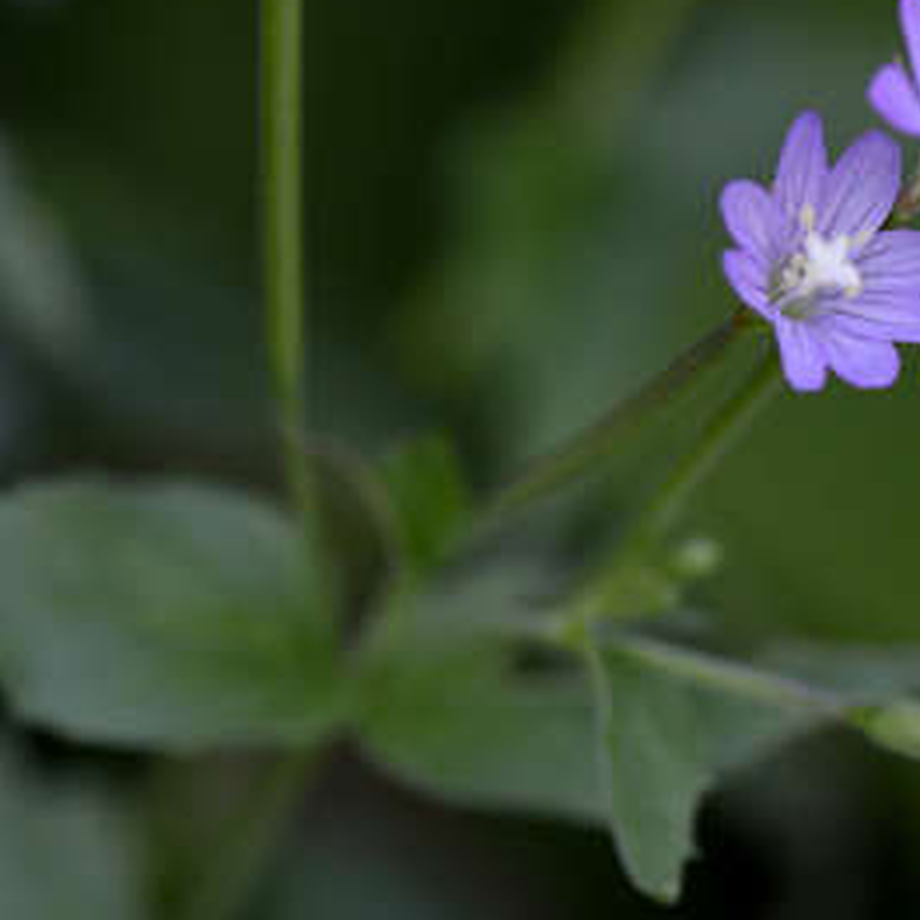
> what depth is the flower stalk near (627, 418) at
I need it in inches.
4.3 in
